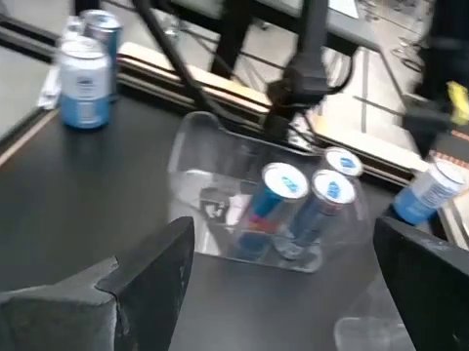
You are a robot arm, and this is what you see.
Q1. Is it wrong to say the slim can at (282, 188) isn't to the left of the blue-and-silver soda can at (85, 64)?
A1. no

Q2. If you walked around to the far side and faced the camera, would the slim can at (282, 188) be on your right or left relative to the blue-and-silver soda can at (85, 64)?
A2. left

